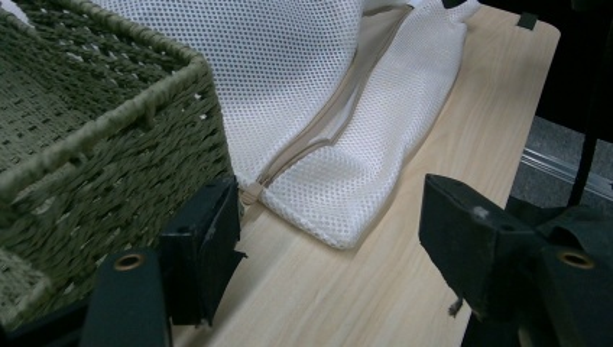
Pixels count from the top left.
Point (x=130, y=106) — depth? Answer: Around 103 millimeters
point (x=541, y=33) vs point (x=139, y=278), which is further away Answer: Point (x=541, y=33)
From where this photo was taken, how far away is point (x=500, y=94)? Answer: Around 323 millimeters
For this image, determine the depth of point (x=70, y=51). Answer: Around 187 millimeters
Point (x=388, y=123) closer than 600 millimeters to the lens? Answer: Yes
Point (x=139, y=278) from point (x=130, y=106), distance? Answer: Around 65 millimeters
